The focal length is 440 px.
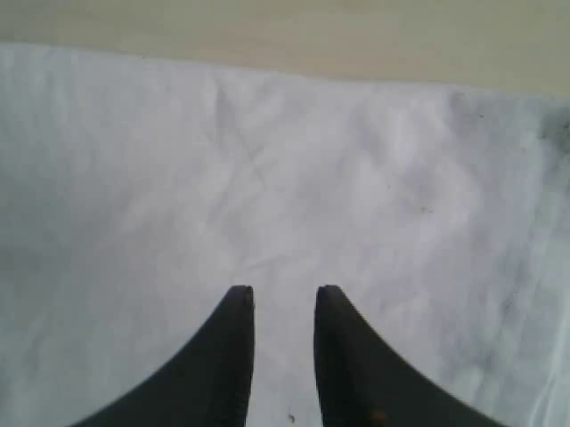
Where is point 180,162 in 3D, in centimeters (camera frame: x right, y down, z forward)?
(-5.3, -1.8, 22.7)

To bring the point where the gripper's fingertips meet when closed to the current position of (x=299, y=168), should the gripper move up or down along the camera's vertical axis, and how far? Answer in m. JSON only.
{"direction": "up", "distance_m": 0.045}

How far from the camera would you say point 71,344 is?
221mm

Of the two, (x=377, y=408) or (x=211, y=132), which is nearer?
(x=377, y=408)

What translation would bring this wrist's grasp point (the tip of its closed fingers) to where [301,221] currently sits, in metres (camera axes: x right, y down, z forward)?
(0.009, -0.020, 0.091)

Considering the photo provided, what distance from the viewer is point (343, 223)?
208 mm

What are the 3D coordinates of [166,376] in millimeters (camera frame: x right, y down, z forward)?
(-20, 30, 74)

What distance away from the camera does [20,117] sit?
0.804ft

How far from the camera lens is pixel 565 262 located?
0.189m

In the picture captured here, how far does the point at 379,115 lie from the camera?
0.213 m

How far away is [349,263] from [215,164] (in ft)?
0.273

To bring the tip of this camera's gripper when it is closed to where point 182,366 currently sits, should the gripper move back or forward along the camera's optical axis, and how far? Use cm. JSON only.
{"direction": "back", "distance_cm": 4.3}

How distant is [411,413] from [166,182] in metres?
0.185

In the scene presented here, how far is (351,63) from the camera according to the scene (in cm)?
22.3

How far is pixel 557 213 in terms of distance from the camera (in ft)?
0.636

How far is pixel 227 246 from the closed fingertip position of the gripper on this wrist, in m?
0.099

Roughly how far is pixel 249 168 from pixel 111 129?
81 millimetres

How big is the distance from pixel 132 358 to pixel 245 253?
2.97 inches

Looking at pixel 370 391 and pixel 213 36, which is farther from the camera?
pixel 213 36

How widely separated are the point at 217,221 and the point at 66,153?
0.311 feet

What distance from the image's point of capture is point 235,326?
0.092m

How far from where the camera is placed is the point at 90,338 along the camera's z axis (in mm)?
221

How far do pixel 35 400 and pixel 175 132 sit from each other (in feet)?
0.491

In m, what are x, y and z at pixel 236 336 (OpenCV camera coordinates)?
(-0.010, 0.028, 0.089)

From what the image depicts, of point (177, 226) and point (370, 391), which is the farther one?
point (177, 226)
